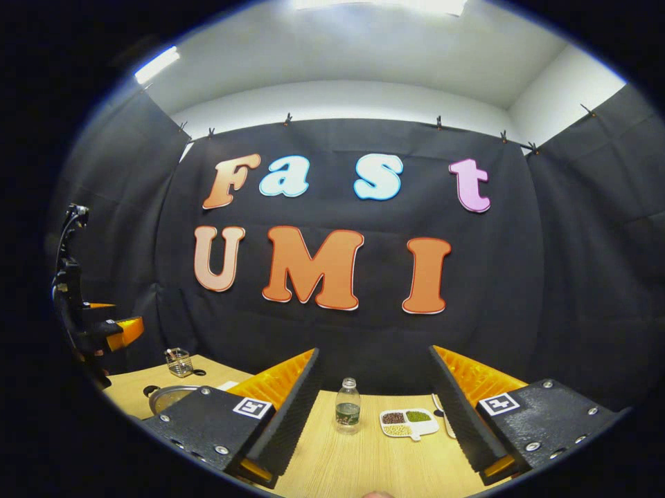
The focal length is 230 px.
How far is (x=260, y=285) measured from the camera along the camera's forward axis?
2.561 ft

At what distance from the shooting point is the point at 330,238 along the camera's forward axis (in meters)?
0.780

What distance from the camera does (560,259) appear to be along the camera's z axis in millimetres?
551

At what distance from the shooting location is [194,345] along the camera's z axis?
31.06 inches

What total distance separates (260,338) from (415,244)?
69.9 cm

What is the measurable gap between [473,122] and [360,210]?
1.859m

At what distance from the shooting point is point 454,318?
2.198 ft

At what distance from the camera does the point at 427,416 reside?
40.6cm

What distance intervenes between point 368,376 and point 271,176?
971 millimetres

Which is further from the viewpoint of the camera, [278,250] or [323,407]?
[278,250]

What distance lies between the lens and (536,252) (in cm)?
65.9

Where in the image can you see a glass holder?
[179,361]

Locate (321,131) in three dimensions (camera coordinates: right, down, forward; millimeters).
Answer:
(-78, -625, 913)

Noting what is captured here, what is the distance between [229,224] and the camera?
2.750 feet

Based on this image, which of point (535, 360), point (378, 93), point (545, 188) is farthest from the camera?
point (378, 93)

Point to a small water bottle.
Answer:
[347, 404]

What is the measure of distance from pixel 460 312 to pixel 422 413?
17.10 inches

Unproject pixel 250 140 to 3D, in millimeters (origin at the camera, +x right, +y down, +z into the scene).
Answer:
(-438, -609, 942)

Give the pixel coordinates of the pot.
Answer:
[170, 398]
